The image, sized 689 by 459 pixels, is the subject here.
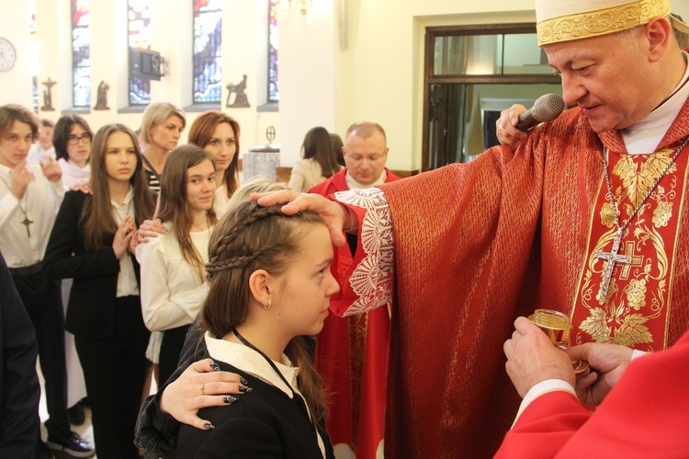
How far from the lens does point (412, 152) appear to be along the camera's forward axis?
6590 millimetres

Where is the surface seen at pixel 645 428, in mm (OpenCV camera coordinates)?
(398, 262, 831)

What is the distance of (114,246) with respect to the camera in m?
3.06

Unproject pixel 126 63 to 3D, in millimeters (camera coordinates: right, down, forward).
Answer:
(-4693, -3557, 13508)

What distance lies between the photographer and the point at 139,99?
44.6ft

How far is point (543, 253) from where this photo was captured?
1689 mm

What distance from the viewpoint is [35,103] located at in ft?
46.6

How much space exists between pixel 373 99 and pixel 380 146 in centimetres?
284

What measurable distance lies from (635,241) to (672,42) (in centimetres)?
50

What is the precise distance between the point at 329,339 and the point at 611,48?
1.62 m

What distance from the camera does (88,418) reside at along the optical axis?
13.3 ft

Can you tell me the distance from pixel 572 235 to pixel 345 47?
5.44m

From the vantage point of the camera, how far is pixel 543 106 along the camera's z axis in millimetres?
1594

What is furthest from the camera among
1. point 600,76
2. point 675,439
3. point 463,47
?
point 463,47

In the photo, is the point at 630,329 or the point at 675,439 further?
the point at 630,329

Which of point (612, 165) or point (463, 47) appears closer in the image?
point (612, 165)

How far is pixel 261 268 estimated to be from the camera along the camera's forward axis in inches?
59.2

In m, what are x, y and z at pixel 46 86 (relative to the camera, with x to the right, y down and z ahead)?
(-6.64, -3.19, 13.98)

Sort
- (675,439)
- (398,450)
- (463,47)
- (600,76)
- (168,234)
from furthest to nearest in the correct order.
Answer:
(463,47)
(168,234)
(398,450)
(600,76)
(675,439)

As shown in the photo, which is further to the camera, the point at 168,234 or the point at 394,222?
the point at 168,234

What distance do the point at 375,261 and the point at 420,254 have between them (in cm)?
12

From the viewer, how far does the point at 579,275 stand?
5.23 ft

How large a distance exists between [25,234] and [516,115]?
2977 millimetres
